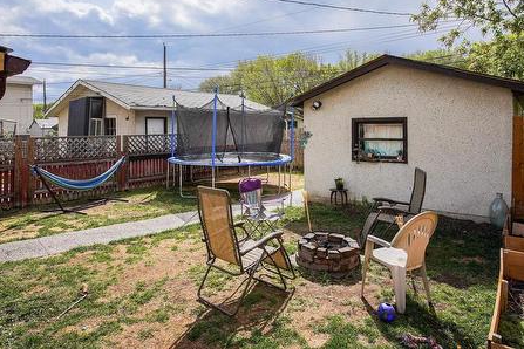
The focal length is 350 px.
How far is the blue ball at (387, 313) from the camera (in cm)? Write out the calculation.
Edge pixels: (386, 302), (386, 322)
Real size ≈ 17.4 cm
Size in pixels = 322 − 302 = 20 px
Depth = focal length × real size / size in pixels = 350 × 17.4 / 20 = 304.5 cm
